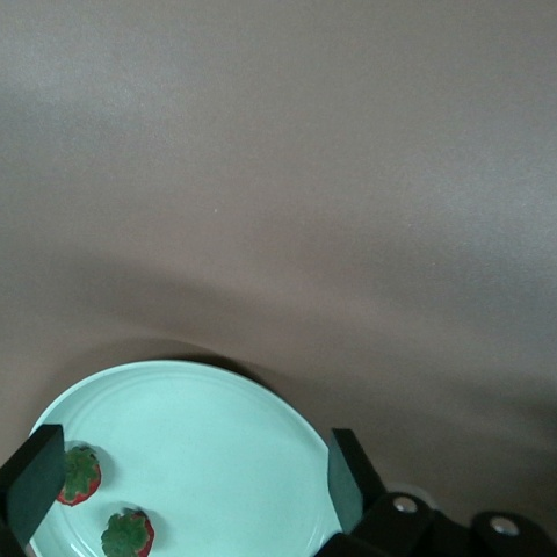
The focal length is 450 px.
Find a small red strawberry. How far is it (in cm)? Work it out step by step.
Pixel: (127, 536)
Edge pixels: (102, 533), (153, 533)
Apparent size = 153 − 102 = 51 px
Real size ≈ 3.1 cm
Distance from the camera = focal length × real size ÷ apparent size = 450 × 3.1 ÷ 51 = 27.4 cm
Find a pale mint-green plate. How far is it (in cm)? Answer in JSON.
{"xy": [202, 449], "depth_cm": 27.4}
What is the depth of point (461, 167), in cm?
22.4
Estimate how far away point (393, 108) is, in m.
0.22
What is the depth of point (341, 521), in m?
0.13
